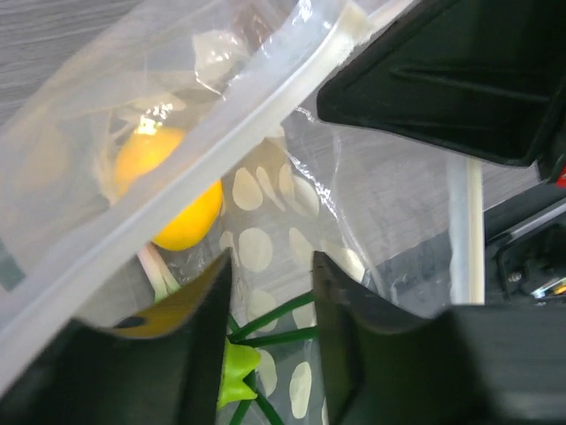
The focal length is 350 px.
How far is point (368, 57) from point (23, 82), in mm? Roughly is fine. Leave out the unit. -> 238
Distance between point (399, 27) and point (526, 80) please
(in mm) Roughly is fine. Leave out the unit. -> 42
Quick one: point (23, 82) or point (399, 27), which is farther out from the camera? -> point (23, 82)
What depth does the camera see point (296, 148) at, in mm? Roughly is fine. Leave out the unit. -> 314
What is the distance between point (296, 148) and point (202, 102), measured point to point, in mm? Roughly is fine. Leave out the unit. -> 90
